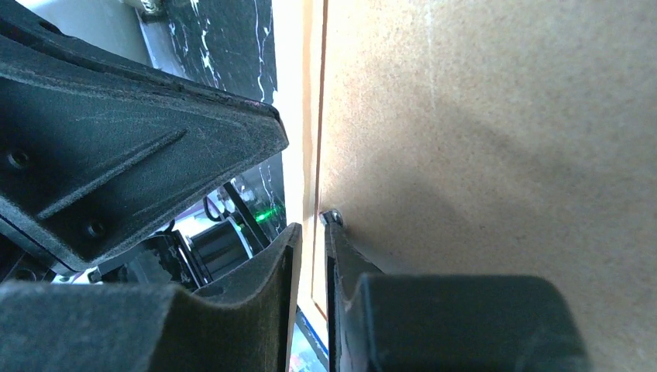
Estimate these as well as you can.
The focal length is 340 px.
**Question:** how far away is the spot at pixel (398, 29) from the camera in this shot
Give it in metres.
**Answer:** 0.075 m

**Question:** Which of the two, the spot at pixel (273, 148) or the spot at pixel (480, 344), is further from the camera?
**Answer:** the spot at pixel (273, 148)

**Question:** Do you think the spot at pixel (545, 197) or the spot at pixel (63, 64) is closer to the camera?
**Answer:** the spot at pixel (545, 197)

**Question:** How much distance lies between the spot at pixel (315, 287) and the spot at pixel (398, 29), point to point? Give it in metres.
**Answer:** 0.158 m

**Question:** What's the z-distance of the spot at pixel (315, 287) from the camera? Give it in metres.
**Answer:** 0.200 m

